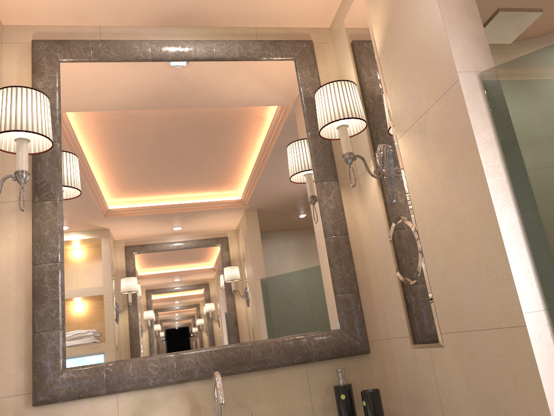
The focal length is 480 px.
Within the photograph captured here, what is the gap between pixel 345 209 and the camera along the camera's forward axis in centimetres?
191

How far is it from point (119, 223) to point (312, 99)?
0.91 metres

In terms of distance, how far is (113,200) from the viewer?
1720mm

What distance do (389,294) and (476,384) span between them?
519 millimetres

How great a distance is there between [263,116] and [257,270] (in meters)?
0.63

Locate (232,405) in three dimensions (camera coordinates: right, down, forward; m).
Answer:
(-0.15, 0.66, 1.62)

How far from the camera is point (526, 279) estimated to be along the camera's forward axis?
1.13 m

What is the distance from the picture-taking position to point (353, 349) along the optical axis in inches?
67.5

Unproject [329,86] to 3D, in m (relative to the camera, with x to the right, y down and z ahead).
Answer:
(0.18, -0.42, 1.69)

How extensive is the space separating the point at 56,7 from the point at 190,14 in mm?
501

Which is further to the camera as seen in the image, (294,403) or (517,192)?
(517,192)

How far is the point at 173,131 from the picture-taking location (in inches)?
72.6

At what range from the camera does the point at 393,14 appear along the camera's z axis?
62.3 inches

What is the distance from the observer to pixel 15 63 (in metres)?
1.82

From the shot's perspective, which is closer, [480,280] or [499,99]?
[480,280]

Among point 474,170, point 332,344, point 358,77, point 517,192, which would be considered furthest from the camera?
point 517,192

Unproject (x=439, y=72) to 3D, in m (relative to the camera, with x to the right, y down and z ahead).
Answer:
(0.46, -0.38, 1.35)

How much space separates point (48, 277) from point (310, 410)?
3.26ft

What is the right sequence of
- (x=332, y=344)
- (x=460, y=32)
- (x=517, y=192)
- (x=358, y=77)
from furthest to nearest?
1. (x=517, y=192)
2. (x=358, y=77)
3. (x=332, y=344)
4. (x=460, y=32)

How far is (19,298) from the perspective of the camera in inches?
62.3

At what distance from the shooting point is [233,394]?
163cm

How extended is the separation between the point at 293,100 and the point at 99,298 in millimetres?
1071
